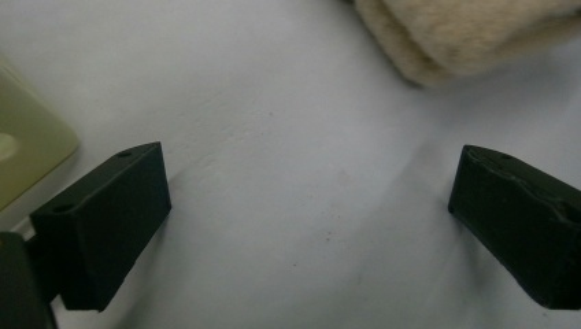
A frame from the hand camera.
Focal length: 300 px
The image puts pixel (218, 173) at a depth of 0.101 m.
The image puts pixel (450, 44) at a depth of 0.095 m.
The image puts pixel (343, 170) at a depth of 0.103 m.
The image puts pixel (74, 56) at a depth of 0.120 m.
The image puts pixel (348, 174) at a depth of 0.102 m.
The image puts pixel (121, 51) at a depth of 0.121 m.
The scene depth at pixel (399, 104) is 0.114 m.
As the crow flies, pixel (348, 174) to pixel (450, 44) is 0.053 m.
